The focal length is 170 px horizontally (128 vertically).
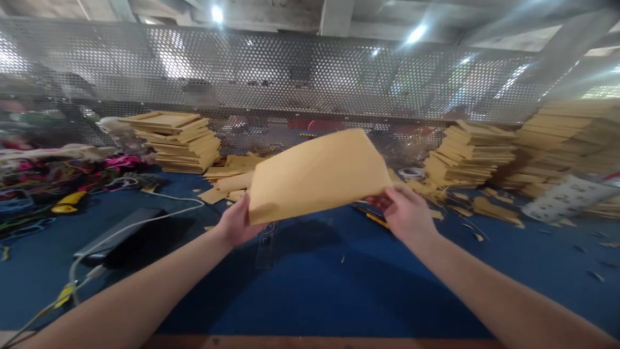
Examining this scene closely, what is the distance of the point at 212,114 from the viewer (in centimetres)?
53.3

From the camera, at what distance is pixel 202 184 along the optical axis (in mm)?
516

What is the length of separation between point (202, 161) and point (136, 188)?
0.635ft

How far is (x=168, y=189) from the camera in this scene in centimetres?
48.4

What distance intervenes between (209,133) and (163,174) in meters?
0.234

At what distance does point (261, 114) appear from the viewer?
21.39 inches

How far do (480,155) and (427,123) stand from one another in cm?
19.8

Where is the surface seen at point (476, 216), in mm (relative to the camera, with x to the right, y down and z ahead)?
(471, 155, 496)

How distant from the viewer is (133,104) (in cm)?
50.7

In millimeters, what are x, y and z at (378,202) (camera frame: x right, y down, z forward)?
(130, 69, 327)

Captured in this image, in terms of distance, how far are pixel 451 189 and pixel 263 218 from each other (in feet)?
2.162

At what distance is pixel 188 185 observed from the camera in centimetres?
50.7

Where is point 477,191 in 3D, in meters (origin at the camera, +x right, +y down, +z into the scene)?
(0.597, 0.080, 0.623)

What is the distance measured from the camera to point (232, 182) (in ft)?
1.606

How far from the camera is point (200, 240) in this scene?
0.256m

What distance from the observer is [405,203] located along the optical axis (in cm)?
29.4

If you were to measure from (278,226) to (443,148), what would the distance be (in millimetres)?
677
